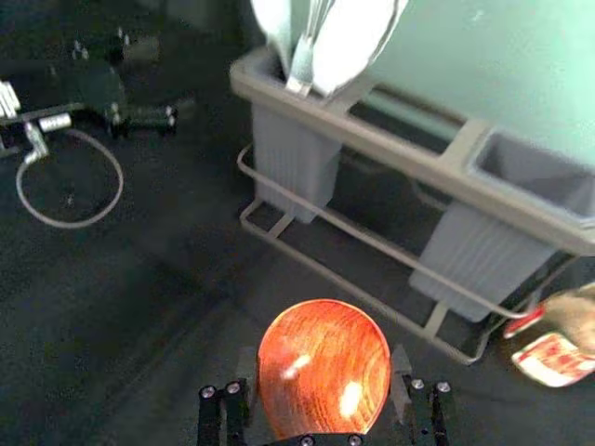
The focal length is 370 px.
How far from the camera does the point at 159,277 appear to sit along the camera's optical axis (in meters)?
0.330

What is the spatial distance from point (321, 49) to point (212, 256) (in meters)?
0.212

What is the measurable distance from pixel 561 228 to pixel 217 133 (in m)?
0.366

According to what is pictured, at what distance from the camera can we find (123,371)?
0.284 m

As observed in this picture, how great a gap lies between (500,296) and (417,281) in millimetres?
58

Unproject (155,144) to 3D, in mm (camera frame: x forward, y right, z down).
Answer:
(423, -164, -92)

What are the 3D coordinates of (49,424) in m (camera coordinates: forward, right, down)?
(0.262, -0.178, 0.145)

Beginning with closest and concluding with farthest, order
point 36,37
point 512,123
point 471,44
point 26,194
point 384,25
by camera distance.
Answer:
point 384,25 → point 26,194 → point 36,37 → point 471,44 → point 512,123

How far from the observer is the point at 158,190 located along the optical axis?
38.5 centimetres

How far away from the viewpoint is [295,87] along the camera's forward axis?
246 mm

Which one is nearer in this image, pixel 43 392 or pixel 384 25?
pixel 384 25

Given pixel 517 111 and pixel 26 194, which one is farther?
pixel 517 111

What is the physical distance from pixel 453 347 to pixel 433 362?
0.076 ft

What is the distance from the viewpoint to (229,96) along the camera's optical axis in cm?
48.6

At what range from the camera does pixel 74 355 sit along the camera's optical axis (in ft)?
0.948

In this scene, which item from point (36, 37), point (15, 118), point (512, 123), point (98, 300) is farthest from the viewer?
point (512, 123)

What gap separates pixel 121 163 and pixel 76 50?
125 mm

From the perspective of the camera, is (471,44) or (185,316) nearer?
(185,316)

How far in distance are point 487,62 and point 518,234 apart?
0.593m

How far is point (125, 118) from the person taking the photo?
299 millimetres

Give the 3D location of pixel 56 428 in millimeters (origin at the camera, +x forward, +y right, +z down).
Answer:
(260, -173, 147)

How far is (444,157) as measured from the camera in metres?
0.198

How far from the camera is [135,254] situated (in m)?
0.341
